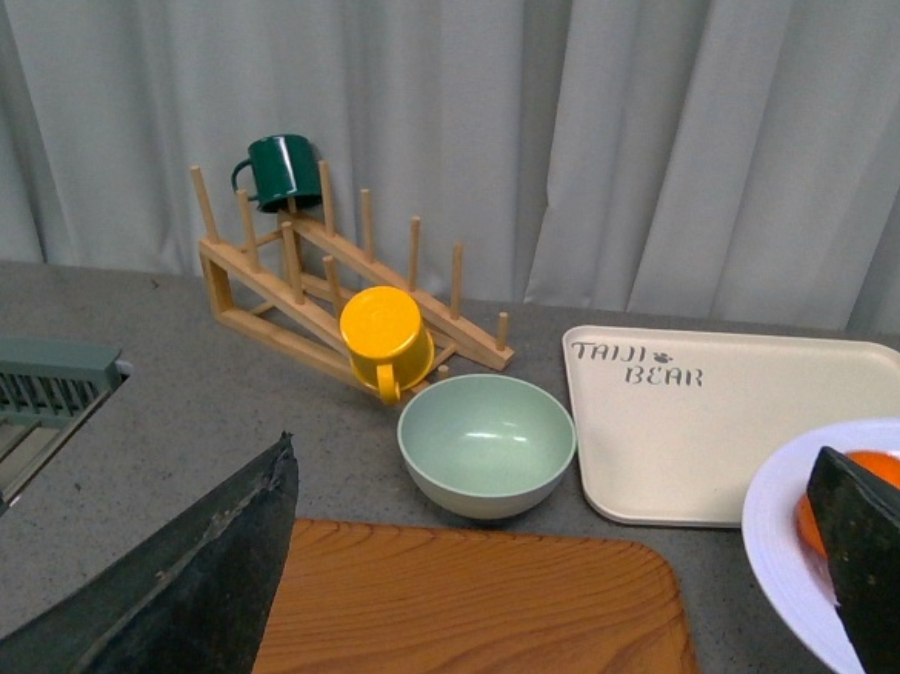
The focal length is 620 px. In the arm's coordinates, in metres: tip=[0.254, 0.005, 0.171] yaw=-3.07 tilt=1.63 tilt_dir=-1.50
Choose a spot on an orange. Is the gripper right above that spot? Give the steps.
Orange: at (894, 470)
Where the gripper would land: below the image
Gap right in the image ≈ 0.264 m
Gap up in the image ≈ 0.246 m
Image right, in the arm's axes = (cos(yaw), sin(yaw)) = (cos(-3.07), sin(-3.07)) = (-0.997, -0.072)
Image up, in the arm's axes = (-sin(yaw), cos(yaw)) = (0.072, -0.997)
Move = gap right * image right + gap up * image up = 0.264 * (-0.997, -0.072) + 0.246 * (0.072, -0.997) = (-0.245, -0.264) m
Goal = tip + move = (0.254, 0.005) + (-0.245, -0.264) = (0.009, -0.259) m
Length of the move = sqrt((-0.245)^2 + (-0.264)^2) = 0.360 m
Lined up (within 0.02 m)? 0.360 >= 0.02, so no
